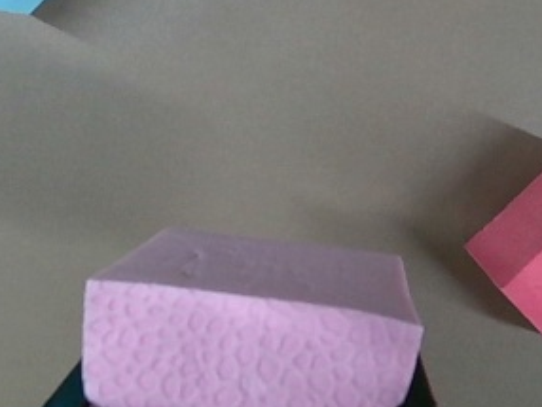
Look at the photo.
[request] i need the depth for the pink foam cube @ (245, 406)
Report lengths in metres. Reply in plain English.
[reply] Looks like 0.122 m.
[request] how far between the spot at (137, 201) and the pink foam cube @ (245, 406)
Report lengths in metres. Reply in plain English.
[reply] Looks like 0.212 m.
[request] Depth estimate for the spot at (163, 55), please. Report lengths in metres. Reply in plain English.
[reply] Close to 0.310 m.
